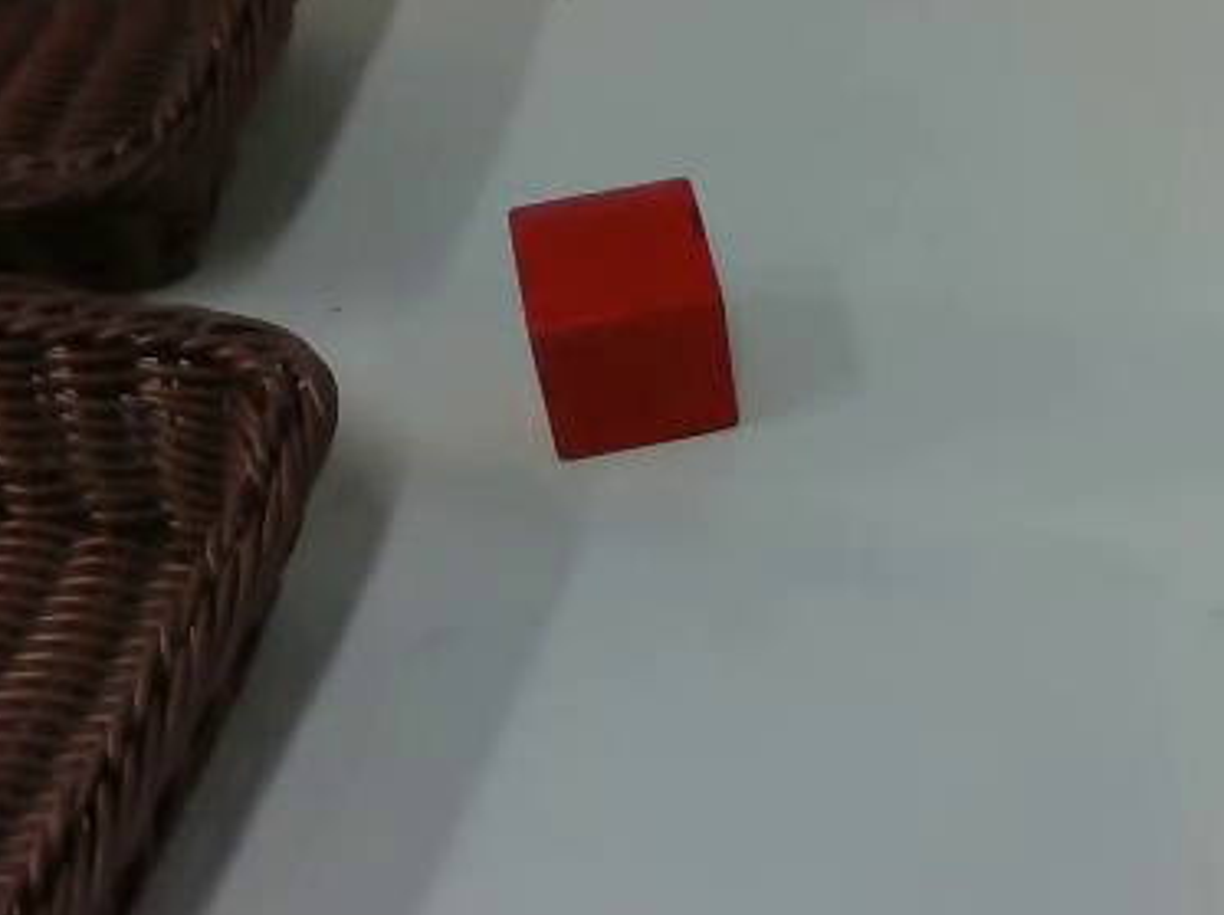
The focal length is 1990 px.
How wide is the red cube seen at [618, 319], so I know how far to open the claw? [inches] 1.9 in.
